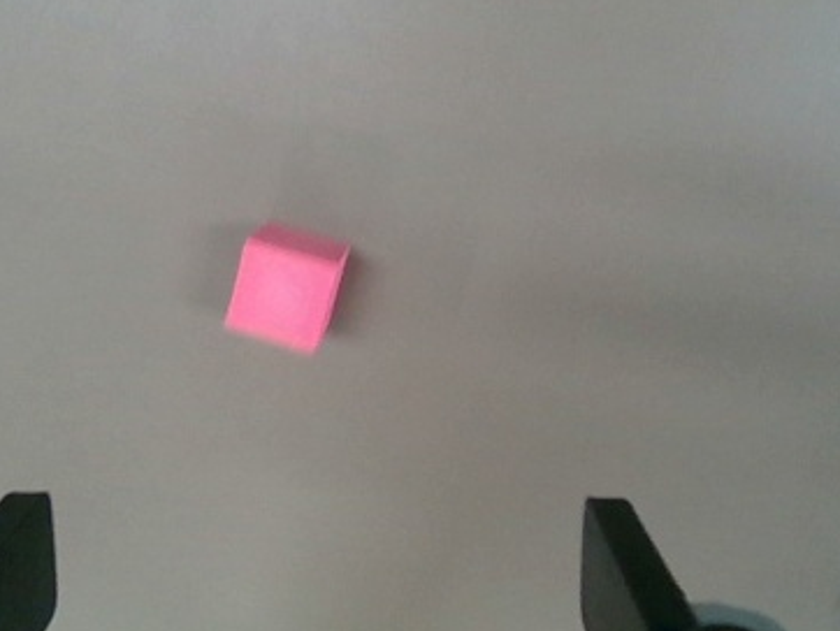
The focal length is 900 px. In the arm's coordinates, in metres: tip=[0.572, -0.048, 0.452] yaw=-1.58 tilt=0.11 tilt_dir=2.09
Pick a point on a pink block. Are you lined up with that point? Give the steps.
Pink block: pixel (291, 267)
Where the gripper would land: (422, 203)
Offset right in the image ≈ -0.082 m
Offset up in the image ≈ -0.033 m
Image right, in the arm's axes = (cos(yaw), sin(yaw)) = (cos(-1.58), sin(-1.58)) = (-0.009, -1.000)
Image up, in the arm's axes = (-sin(yaw), cos(yaw)) = (1.000, -0.009)
Move = offset right · image right + offset up · image up = -0.082 · (-0.009, -1.000) + (-0.033) · (1.000, -0.009) = (-0.032, 0.082) m
Goal = tip + move = (0.572, -0.048) + (-0.032, 0.082) = (0.540, 0.034) m
Length of the move = √((-0.032)² + 0.082²) = 0.088 m
Lined up (within 0.02 m)? 0.088 ≥ 0.02, so no
